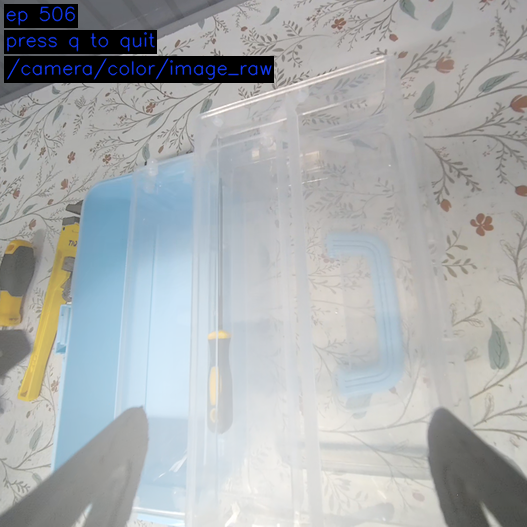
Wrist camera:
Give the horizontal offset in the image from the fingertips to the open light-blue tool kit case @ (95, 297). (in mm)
175 millimetres to the left.
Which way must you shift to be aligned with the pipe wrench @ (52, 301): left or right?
Left.
